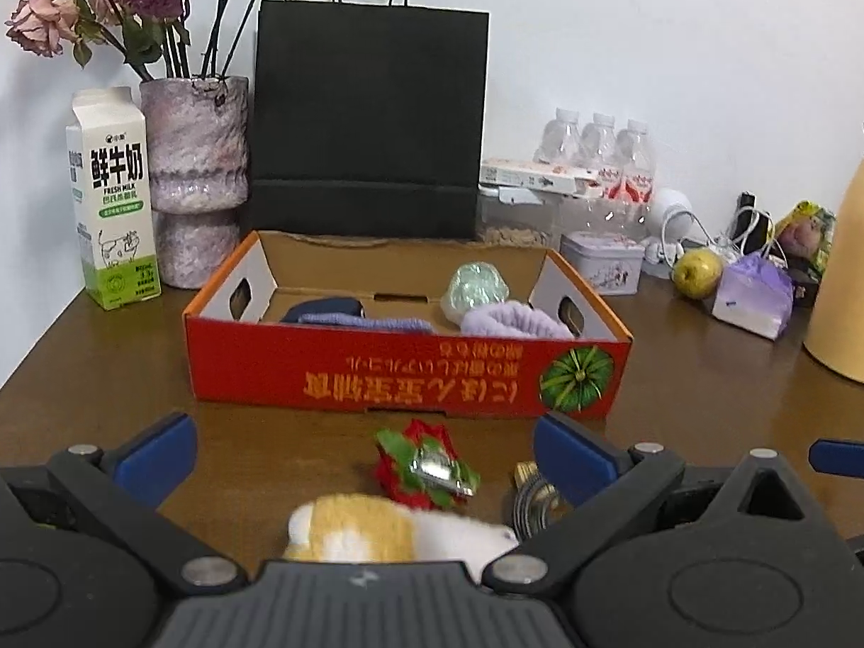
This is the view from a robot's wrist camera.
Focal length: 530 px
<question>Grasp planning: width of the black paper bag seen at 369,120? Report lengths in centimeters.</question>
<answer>25</answer>
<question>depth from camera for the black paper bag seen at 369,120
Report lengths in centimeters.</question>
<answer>56</answer>
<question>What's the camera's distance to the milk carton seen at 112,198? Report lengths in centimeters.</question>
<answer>50</answer>
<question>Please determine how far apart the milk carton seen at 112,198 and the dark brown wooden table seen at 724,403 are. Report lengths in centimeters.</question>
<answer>63</answer>
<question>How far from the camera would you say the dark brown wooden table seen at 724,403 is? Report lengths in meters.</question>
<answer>0.40</answer>
